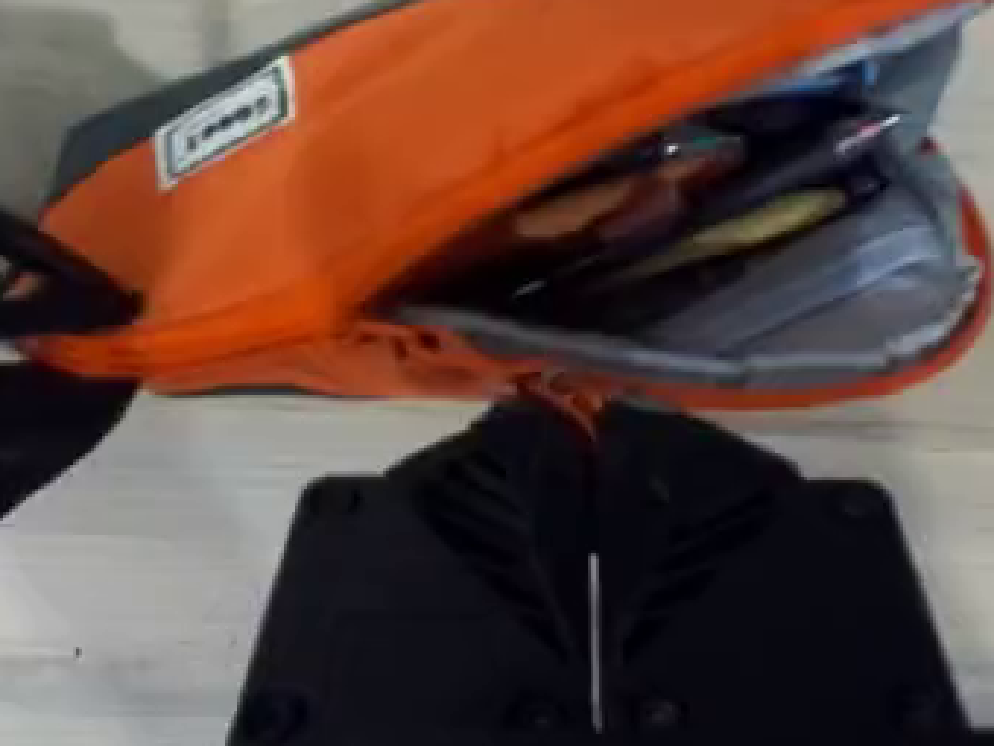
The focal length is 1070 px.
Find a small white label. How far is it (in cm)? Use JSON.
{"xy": [235, 115], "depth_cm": 23.9}
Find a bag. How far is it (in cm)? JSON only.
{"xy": [279, 188], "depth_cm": 22.9}
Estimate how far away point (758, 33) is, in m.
0.218
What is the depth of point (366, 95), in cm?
22.9
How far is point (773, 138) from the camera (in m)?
0.252
